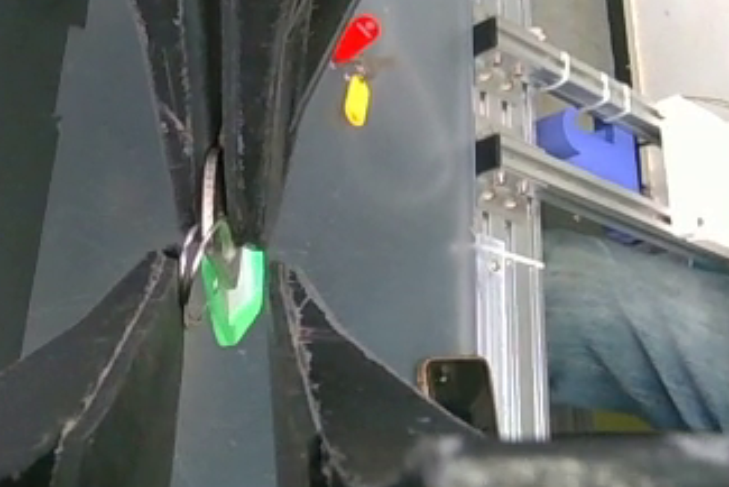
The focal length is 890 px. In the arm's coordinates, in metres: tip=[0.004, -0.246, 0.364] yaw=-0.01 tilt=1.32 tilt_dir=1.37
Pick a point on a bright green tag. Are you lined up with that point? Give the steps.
Bright green tag: pixel (234, 308)
Going straight down, the gripper lands at: (216, 275)
Offset right in the image ≈ 0.008 m
Offset up in the image ≈ -0.004 m
Image right, in the arm's axes = (cos(yaw), sin(yaw)) = (cos(-0.01), sin(-0.01)) = (1.000, -0.010)
Image up, in the arm's axes = (-sin(yaw), cos(yaw)) = (0.010, 1.000)
Move = offset right × image right + offset up × image up = 0.008 × (1.000, -0.010) + (-0.004) × (0.010, 1.000) = (0.008, -0.004) m
Target = tip + move = (0.004, -0.246) + (0.008, -0.004) = (0.012, -0.250) m
Length of the move = √(0.008² + (-0.004)²) = 0.009 m
Lined up (within 0.02 m)? 0.009 < 0.02, so yes
